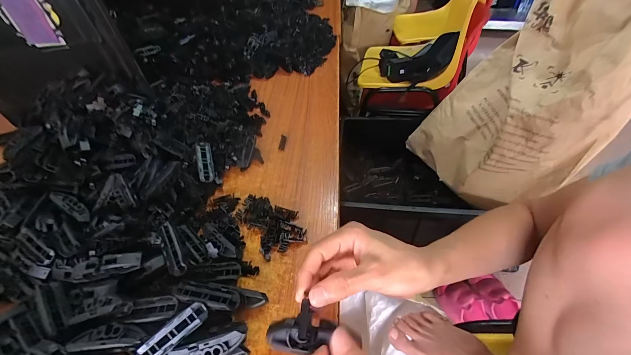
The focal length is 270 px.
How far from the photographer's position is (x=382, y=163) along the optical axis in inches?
40.64

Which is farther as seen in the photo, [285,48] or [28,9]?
[285,48]

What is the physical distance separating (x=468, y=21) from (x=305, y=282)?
94.1cm

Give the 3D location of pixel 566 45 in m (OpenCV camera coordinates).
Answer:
(0.565, -0.296, 0.619)

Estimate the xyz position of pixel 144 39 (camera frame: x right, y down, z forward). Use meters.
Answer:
(-0.478, -0.385, 0.766)

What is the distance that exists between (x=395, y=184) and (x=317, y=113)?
0.435 meters

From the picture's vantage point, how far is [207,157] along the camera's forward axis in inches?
16.70

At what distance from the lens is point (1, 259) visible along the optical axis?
0.353 meters

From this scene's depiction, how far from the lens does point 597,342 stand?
194mm

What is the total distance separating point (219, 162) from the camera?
1.444ft

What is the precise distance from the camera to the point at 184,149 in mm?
443

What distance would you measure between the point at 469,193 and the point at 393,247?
679 mm

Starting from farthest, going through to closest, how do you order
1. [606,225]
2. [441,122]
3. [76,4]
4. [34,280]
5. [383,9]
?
[383,9] → [441,122] → [76,4] → [34,280] → [606,225]

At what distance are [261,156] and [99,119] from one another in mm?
273

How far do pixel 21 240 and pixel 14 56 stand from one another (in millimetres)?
379

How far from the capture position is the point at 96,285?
29.3 centimetres

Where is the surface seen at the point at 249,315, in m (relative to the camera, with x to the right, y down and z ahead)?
(-0.072, 0.150, 0.300)

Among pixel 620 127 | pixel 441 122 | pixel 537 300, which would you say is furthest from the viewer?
pixel 441 122

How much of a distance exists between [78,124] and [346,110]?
1252 millimetres

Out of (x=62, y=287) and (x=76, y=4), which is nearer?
(x=62, y=287)

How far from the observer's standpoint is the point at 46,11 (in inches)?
18.15

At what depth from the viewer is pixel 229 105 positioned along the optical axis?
54.0cm

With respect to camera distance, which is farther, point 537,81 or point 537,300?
point 537,81
